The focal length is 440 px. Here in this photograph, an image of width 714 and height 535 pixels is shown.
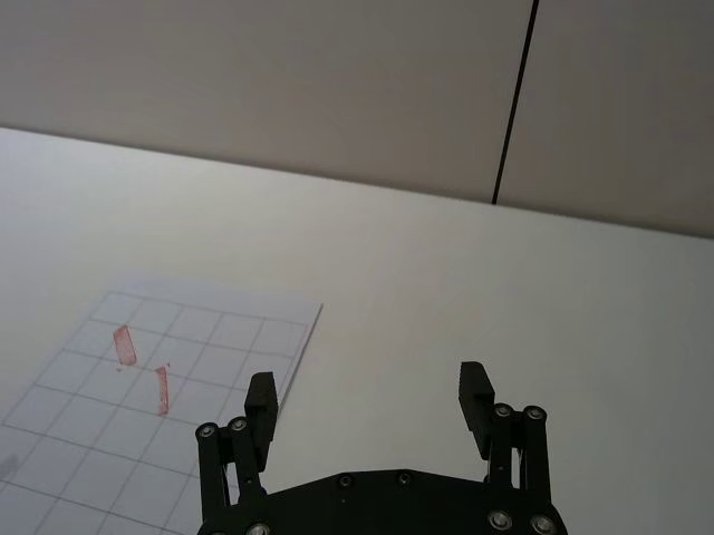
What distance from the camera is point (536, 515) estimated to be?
0.105 m

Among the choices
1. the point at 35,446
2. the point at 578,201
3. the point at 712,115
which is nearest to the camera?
the point at 35,446

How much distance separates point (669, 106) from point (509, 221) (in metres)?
0.157

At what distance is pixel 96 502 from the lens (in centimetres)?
28.3

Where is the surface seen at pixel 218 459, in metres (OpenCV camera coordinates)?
(-0.043, 0.061, 0.138)

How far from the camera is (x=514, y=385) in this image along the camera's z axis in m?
0.328

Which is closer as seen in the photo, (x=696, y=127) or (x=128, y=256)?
(x=696, y=127)

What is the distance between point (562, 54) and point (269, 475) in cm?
38.2

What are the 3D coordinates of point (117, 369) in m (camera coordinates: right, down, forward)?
(-0.190, 0.082, 0.350)

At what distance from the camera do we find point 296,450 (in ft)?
0.993

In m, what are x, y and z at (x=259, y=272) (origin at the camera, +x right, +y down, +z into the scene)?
(-0.089, 0.004, 0.414)

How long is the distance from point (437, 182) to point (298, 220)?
6.05 inches

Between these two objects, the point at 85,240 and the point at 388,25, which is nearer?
the point at 388,25

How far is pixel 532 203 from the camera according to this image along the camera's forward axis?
45.0cm

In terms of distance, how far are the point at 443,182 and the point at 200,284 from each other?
0.268m

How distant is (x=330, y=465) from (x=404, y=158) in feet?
1.007

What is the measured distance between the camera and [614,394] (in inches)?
12.58

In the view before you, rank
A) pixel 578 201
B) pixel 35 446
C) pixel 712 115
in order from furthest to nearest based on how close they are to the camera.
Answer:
pixel 578 201
pixel 712 115
pixel 35 446

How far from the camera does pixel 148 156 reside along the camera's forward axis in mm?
558

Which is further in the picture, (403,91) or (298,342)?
(403,91)

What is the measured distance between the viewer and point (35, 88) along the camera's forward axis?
0.561 m

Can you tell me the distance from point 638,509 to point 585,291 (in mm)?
172

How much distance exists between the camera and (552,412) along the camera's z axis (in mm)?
313
